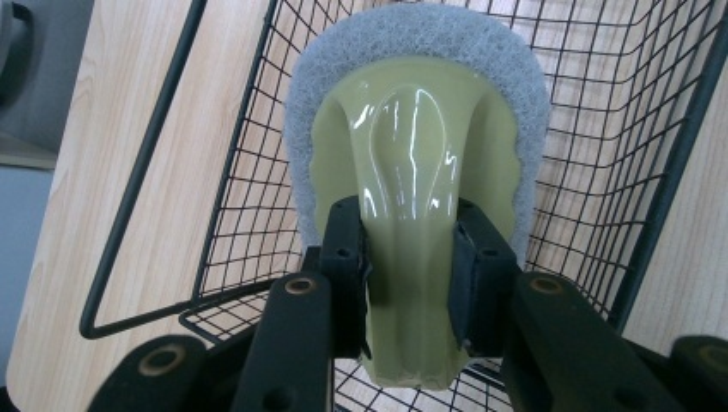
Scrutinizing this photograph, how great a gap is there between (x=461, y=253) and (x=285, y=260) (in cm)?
16.5

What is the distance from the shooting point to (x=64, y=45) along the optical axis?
1.306m

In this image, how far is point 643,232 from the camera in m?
0.097

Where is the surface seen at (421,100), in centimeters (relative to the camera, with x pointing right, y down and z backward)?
(1.4, -2.5, -8.9)

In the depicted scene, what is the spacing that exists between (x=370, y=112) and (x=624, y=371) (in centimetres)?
6.9

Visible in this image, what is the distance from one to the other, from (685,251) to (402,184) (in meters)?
0.152

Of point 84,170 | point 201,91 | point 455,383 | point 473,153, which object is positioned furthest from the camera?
point 84,170

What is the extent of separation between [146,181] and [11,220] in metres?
1.151

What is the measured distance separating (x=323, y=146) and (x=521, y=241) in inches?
2.71

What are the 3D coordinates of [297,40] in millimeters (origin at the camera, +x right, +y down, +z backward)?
(-42, -105, -236)

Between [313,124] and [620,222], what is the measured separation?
0.149 meters

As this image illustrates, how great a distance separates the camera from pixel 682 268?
6.37 inches

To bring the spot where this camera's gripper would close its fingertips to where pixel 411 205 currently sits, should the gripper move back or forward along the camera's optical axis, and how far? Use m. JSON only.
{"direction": "back", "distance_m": 0.026}

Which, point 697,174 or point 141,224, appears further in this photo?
point 141,224

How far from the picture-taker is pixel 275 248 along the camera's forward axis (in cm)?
23.5

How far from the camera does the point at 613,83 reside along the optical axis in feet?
0.551

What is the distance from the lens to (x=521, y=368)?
68 millimetres

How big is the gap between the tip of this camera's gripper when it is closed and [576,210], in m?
0.112

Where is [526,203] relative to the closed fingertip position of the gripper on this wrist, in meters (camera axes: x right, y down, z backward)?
(0.040, -0.008, 0.000)

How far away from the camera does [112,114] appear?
297mm

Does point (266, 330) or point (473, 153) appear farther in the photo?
point (473, 153)

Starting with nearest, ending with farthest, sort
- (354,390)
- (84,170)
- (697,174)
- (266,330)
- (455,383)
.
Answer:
(266,330) < (697,174) < (455,383) < (354,390) < (84,170)

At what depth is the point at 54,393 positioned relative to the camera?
31.4 cm

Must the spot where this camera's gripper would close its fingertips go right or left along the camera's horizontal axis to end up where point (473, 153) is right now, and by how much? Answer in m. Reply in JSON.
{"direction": "right", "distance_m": 0.021}

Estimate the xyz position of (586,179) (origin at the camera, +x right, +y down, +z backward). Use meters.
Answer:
(0.106, -0.013, -0.176)

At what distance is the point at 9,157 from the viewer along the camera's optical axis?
1.038 metres

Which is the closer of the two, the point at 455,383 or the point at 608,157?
the point at 608,157
